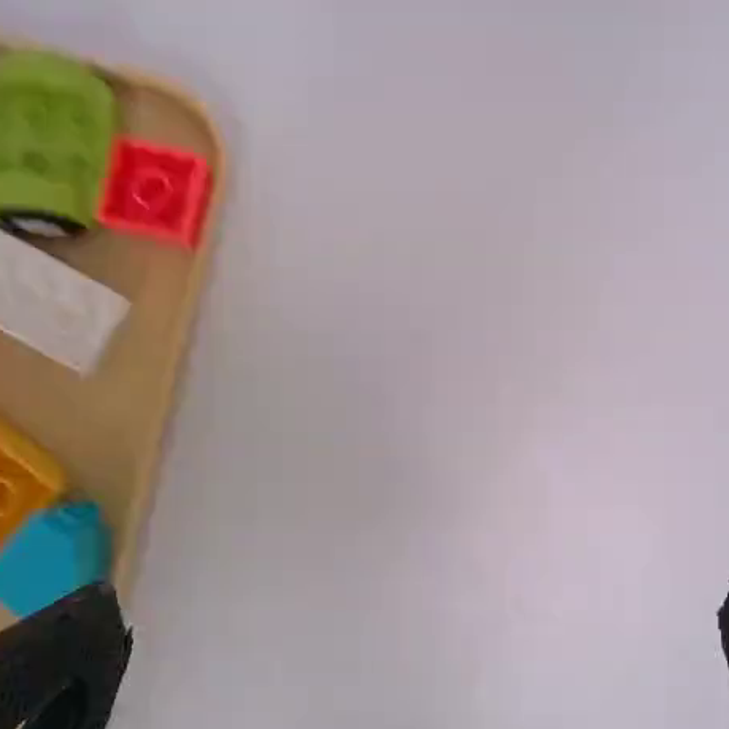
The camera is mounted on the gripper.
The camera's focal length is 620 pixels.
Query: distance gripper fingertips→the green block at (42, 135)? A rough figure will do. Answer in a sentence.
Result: The separation between the fingertips and the green block at (42, 135) measures 22 cm.
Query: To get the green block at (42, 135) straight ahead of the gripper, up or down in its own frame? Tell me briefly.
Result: Move up.
